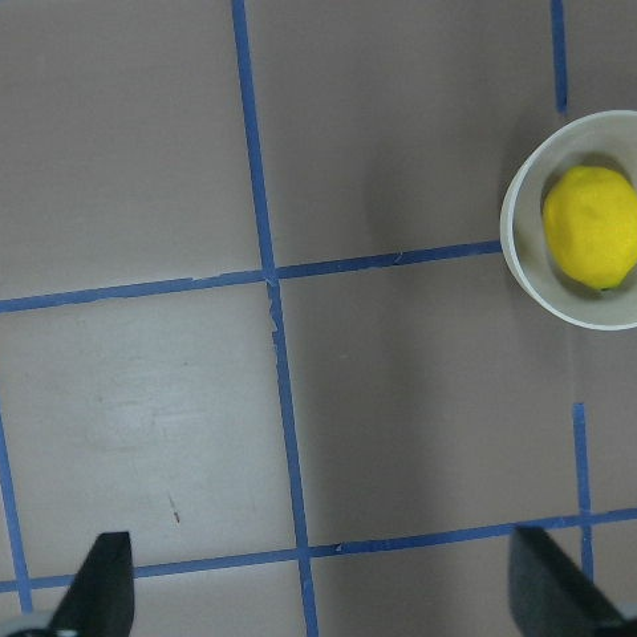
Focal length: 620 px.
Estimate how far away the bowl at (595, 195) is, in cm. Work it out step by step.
Physical size ≈ 14.7 cm
Edges: (595, 114), (595, 328)
Apparent size = 328 - 114 = 214 px
Distance = focal length · physical size / apparent size = 620 · 14.7 / 214 = 42.6 cm
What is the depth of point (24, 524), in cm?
52.2
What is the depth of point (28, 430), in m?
0.512
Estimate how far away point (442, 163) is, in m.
0.487
